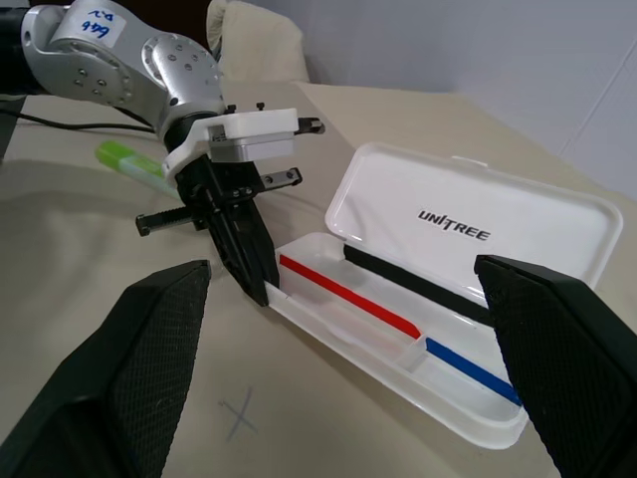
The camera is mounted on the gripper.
Which is the more faraway one, the spot at (x=424, y=321) or the spot at (x=535, y=362)? spot at (x=424, y=321)
In terms of distance from the camera, by what margin does the spot at (x=71, y=157) exceed the spot at (x=170, y=241), in cm? Just the number. 6.4
Looking at this photo, what's the depth of the spot at (x=581, y=195), in cm? Just the number. 24.5
How far away does the spot at (x=267, y=233) sit from the point where this was shot, in cm? Just the number. 28.0
Would you say the spot at (x=264, y=315) sits under 10 cm away from the camera? no
Please give distance of the spot at (x=267, y=233) from the spot at (x=71, y=157). Answer in cm. Just the number. 23.2
How far does the spot at (x=535, y=362) sit from the spot at (x=264, y=315), in cm? Just the number. 21.2
